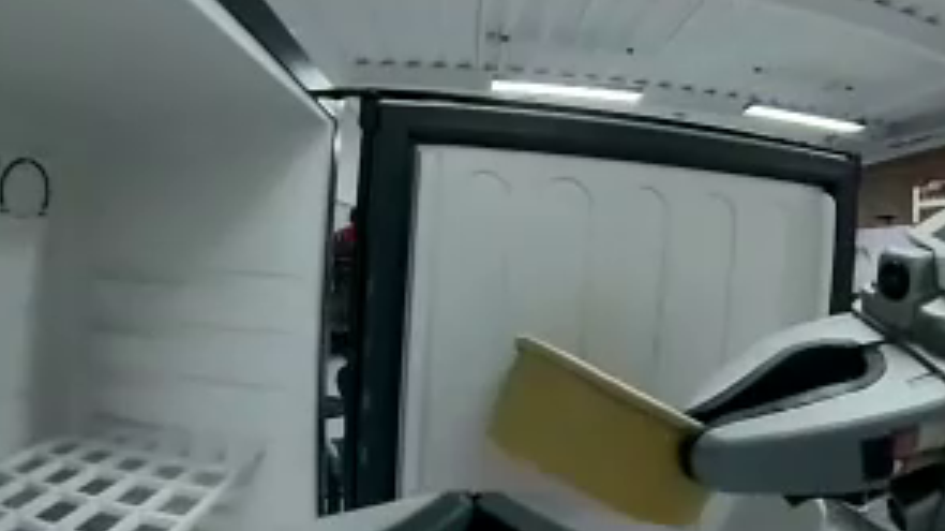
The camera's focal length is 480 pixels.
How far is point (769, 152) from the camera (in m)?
0.348
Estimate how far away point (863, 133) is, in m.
4.076
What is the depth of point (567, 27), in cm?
348.1
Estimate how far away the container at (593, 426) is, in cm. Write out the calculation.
Physical size ≈ 8.4 cm
Edge pixels: (498, 390), (691, 479)
Size in the image = √((691 − 498)² + (479 − 390)²) = 213 px
Depth = focal length × physical size / size in the image = 480 × 8.4 / 213 = 18.9 cm
